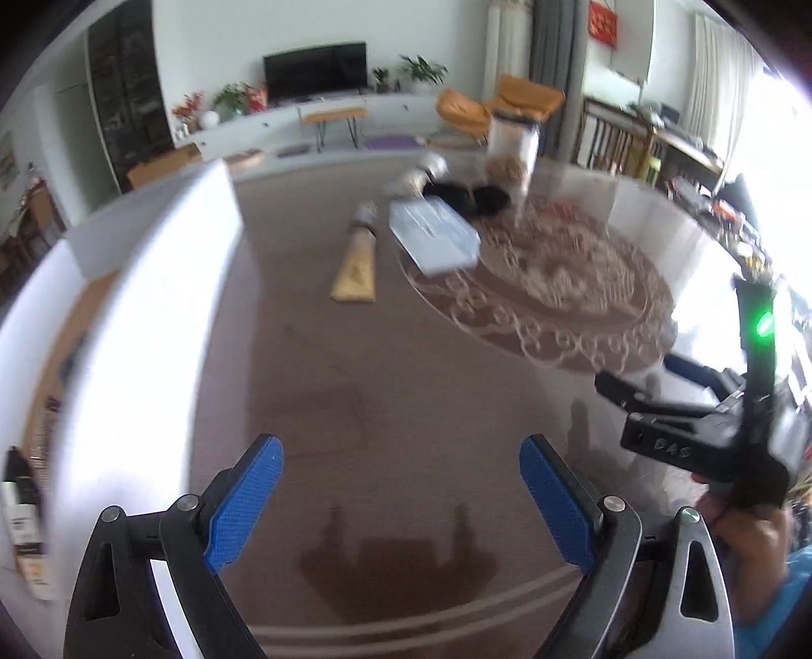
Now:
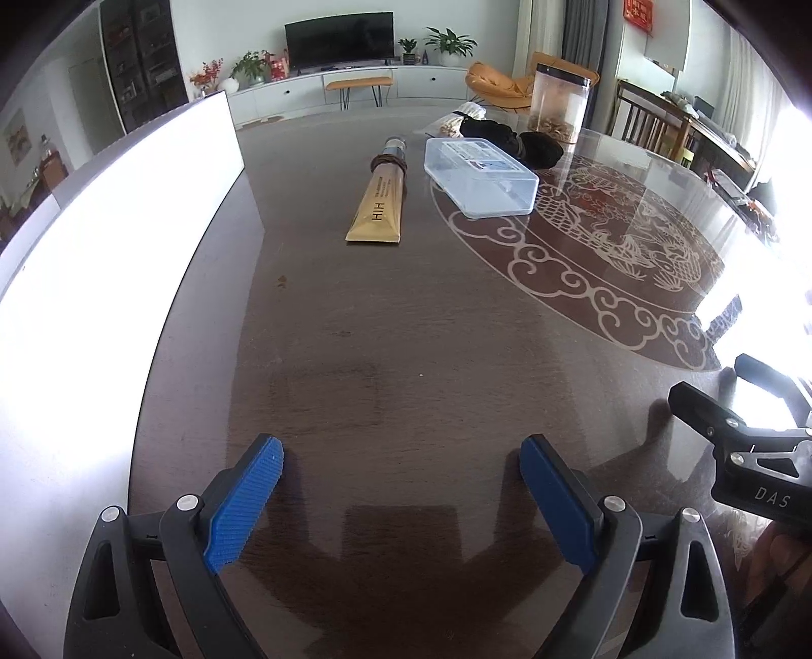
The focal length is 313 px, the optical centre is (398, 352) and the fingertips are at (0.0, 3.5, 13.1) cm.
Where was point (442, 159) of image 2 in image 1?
[403, 225]
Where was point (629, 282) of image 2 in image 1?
[554, 311]
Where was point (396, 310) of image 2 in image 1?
[371, 353]
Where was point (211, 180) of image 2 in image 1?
[219, 243]
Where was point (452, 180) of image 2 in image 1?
[411, 242]
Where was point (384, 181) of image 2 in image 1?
[358, 246]
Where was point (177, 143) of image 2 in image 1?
[194, 219]
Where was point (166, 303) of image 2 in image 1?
[195, 354]
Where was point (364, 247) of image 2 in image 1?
[346, 303]
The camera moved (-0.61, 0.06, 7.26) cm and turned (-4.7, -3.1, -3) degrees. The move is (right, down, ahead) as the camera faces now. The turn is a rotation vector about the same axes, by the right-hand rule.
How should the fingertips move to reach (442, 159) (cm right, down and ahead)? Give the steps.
Same point in image 1: (403, 225)
Lens distortion: too large to triangulate
Depth by eye ≈ 21.1 cm
Right of the camera ≈ 3.4 cm
Down from the camera ≈ -15.1 cm
From the fingertips = (right, down, depth) - fingertips = (3.4, -15.1, 21.1) - (0.0, 3.5, 13.1) = (3.4, -18.6, 8.0) cm
Between the fingers? no
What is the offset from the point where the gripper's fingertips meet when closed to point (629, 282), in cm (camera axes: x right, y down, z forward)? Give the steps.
Same point in image 1: (554, 311)
Lens distortion: too large to triangulate
Depth by eye ≈ 17.6 cm
Right of the camera ≈ 16.5 cm
Down from the camera ≈ -5.0 cm
From the fingertips = (right, down, depth) - fingertips = (16.5, -5.0, 17.6) - (0.0, 3.5, 13.1) = (16.5, -8.5, 4.5) cm
Between the fingers? no
